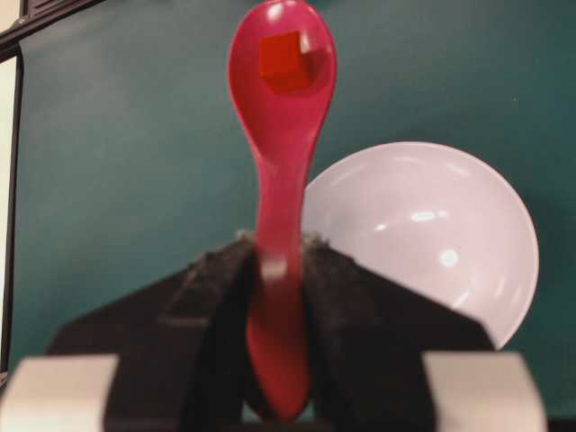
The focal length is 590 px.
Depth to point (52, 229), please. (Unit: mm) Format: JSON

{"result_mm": 519}

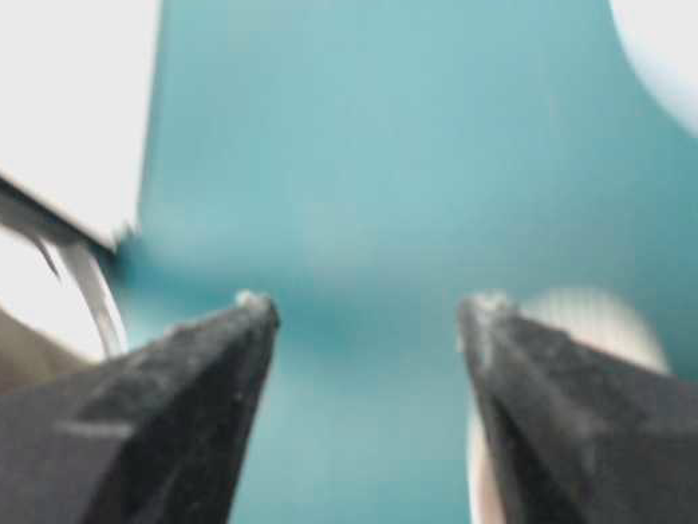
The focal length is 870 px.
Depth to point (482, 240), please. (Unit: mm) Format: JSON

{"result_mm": 305}

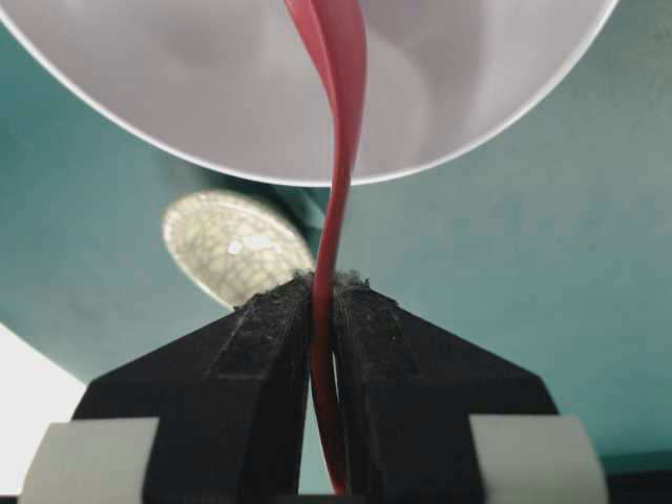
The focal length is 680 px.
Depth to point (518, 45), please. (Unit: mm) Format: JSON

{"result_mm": 156}

